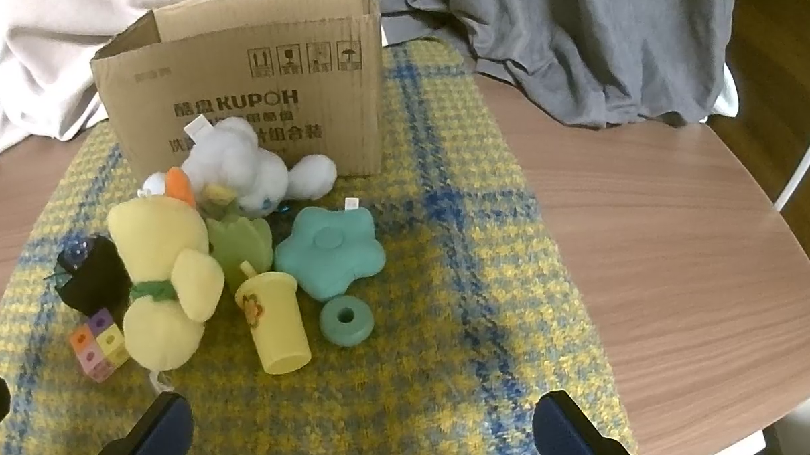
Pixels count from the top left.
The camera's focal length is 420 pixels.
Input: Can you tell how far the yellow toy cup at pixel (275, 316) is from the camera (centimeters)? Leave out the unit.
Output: 25
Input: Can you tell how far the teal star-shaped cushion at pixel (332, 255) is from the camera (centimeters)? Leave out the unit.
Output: 28
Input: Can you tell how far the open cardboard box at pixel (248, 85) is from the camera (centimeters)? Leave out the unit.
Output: 28
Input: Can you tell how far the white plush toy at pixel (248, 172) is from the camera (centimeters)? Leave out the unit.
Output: 27
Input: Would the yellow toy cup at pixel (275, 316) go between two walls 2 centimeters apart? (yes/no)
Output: no
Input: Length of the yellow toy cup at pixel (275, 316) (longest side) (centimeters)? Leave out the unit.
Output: 6
